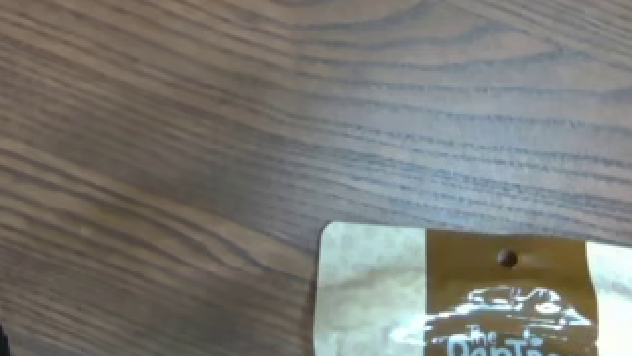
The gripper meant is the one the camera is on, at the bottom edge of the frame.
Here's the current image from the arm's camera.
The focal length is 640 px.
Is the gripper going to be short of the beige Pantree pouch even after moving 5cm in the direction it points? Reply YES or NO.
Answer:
YES
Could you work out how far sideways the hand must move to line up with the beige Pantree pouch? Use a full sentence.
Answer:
In the left-right direction, the beige Pantree pouch is displaced from the claw by 6.5cm right.
